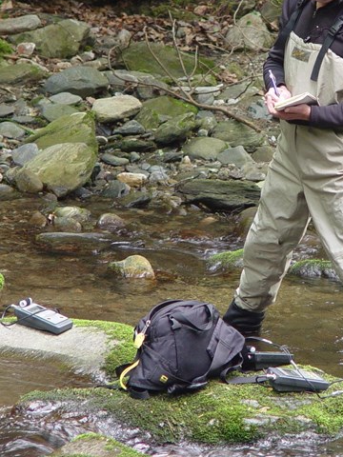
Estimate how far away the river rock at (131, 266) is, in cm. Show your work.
Edge pixels: (108, 267), (153, 268)
Real span ≈ 31.8 cm
Span in pixels = √((153 - 108)² + (268 - 267)²) = 45 px
Focal length ≈ 1700 px
Depth = focal length × real span / span in pixels = 1700 × 31.8 / 45 = 1201.3 cm
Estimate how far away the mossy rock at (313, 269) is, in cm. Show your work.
Edge pixels: (288, 272), (337, 274)
Real span ≈ 35.7 cm
Span in pixels = √((337 - 288)² + (274 - 272)²) = 49 px
Depth = focal length × real span / span in pixels = 1700 × 35.7 / 49 = 1238.6 cm
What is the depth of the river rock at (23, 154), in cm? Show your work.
Edge pixels: (12, 162), (36, 144)
Real span ≈ 30.0 cm
Span in pixels = √((36 - 12)² + (162 - 144)²) = 30 px
Depth = focal length × real span / span in pixels = 1700 × 30.0 / 30 = 1700.0 cm
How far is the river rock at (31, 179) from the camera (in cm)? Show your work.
Edge pixels: (14, 184), (43, 184)
Real span ≈ 26.9 cm
Span in pixels = 43 - 14 = 29 px
Depth = focal length × real span / span in pixels = 1700 × 26.9 / 29 = 1576.9 cm
